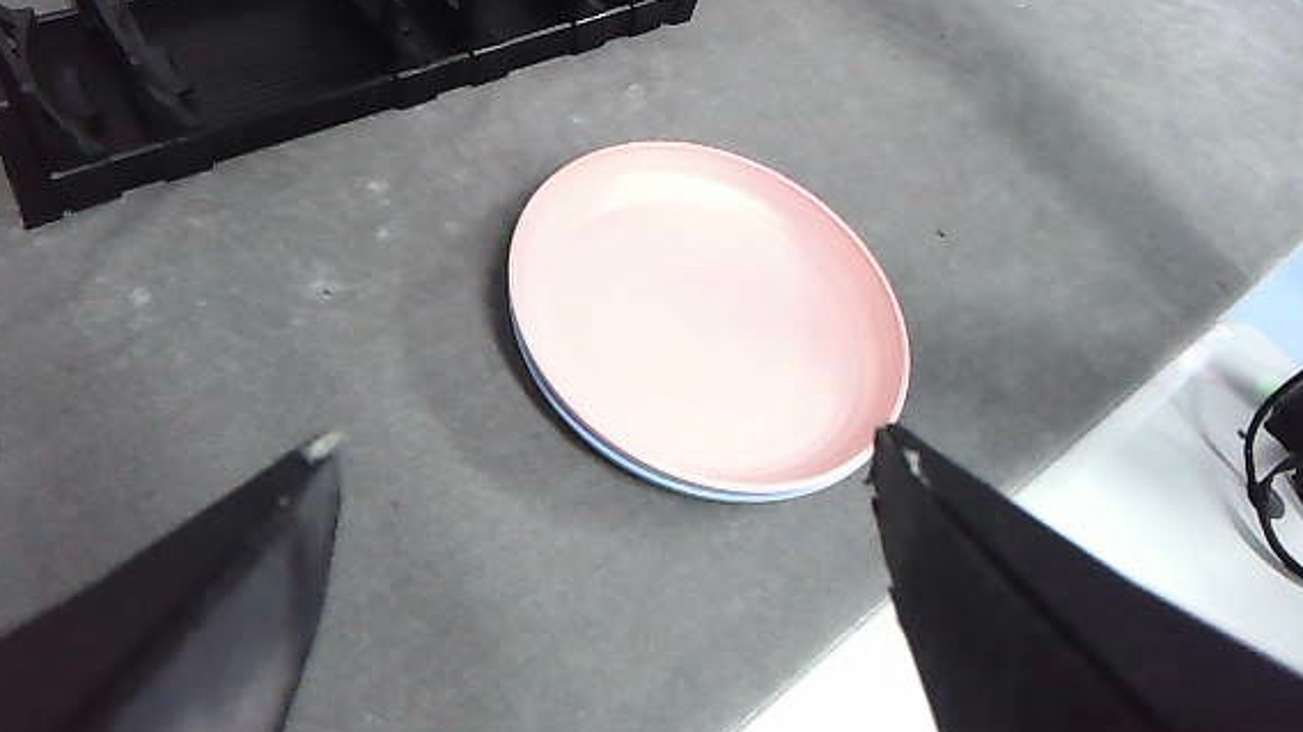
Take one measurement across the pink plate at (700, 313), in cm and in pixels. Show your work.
Actual size ≈ 20.1 cm
Edge pixels: (518, 223), (895, 412)
Apparent size = sqrt((895 - 518)^2 + (412 - 223)^2) = 422 px
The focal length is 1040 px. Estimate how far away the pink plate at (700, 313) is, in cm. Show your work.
Depth = focal length * actual size / apparent size = 1040 * 20.1 / 422 = 49.5 cm
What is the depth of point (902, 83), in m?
0.690
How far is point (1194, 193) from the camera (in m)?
0.684
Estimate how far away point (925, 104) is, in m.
0.682
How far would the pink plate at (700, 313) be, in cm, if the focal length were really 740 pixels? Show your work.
Depth = focal length * actual size / apparent size = 740 * 20.1 / 422 = 35.2 cm
